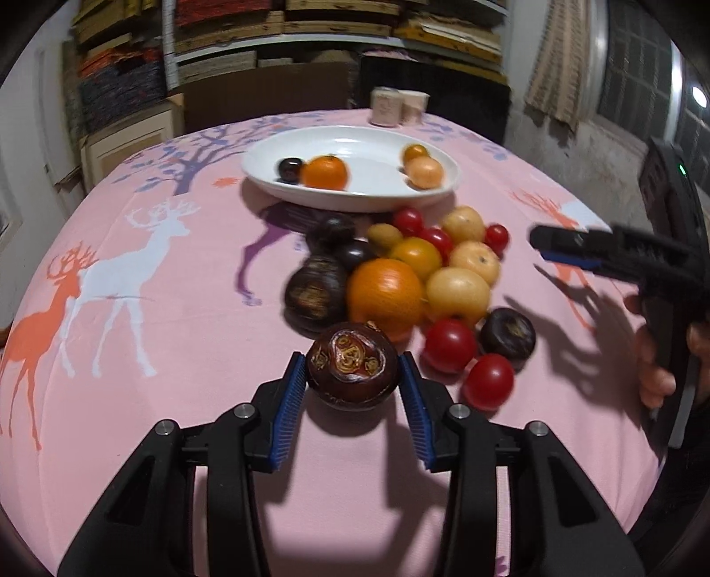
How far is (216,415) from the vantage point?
12.2 cm

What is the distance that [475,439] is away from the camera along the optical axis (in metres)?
0.062

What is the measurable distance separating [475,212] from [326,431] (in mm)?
200

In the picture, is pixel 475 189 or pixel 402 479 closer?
pixel 402 479

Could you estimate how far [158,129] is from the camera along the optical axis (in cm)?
87.8

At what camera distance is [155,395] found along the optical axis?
0.122 meters

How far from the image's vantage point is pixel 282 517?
9.0 centimetres

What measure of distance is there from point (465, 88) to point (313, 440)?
169.3 centimetres

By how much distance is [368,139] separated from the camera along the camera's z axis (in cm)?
37.2

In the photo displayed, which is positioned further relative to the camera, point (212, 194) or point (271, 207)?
point (212, 194)

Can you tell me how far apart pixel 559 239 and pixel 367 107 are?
4.311ft

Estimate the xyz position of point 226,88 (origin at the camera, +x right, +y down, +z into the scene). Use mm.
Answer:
(-589, -964, 925)

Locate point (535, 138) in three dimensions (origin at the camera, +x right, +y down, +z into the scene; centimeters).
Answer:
(113.6, -94.7, 119.4)

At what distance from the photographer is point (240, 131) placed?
480 millimetres

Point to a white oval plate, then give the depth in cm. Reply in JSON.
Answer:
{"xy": [355, 195], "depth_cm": 20.3}

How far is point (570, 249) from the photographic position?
13.3cm

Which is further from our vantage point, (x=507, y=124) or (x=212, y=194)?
(x=507, y=124)

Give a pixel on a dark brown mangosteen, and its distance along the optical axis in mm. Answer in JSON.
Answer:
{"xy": [353, 371], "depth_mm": 105}

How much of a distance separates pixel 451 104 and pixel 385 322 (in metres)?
1.568
